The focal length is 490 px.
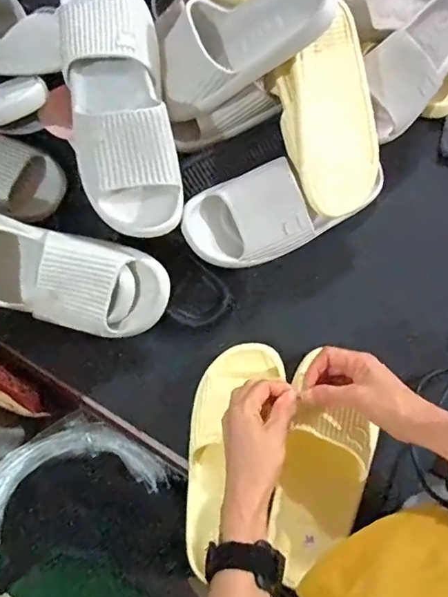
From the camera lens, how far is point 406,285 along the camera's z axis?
70.7cm

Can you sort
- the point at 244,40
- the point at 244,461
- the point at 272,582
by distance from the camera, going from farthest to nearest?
the point at 244,40
the point at 244,461
the point at 272,582

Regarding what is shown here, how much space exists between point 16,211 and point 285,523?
0.520 meters

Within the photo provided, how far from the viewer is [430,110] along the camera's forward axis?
27.46 inches

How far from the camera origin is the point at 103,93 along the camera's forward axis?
22.64 inches

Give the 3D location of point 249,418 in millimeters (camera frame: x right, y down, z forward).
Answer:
(25, 116, 482)

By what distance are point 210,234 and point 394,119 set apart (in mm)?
294

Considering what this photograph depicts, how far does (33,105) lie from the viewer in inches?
23.26

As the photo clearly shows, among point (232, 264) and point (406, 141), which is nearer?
point (232, 264)

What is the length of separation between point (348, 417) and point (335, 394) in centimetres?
5.1

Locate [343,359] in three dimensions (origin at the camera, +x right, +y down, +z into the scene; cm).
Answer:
(12.3, 6.3, 50.7)

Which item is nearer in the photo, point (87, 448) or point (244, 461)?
point (244, 461)

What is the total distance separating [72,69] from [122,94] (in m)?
0.065

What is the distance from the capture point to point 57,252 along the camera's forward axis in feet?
1.883

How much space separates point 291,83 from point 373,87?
126 mm

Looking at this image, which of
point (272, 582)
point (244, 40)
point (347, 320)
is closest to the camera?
point (272, 582)

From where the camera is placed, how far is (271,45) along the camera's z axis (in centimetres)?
53.8

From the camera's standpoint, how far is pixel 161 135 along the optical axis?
0.548m

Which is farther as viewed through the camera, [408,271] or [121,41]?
[408,271]

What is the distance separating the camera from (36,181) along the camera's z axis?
0.691m

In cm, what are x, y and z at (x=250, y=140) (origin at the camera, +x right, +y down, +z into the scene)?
(3.6, -20.7, 64.7)

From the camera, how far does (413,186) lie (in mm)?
712

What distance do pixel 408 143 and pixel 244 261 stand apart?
311mm
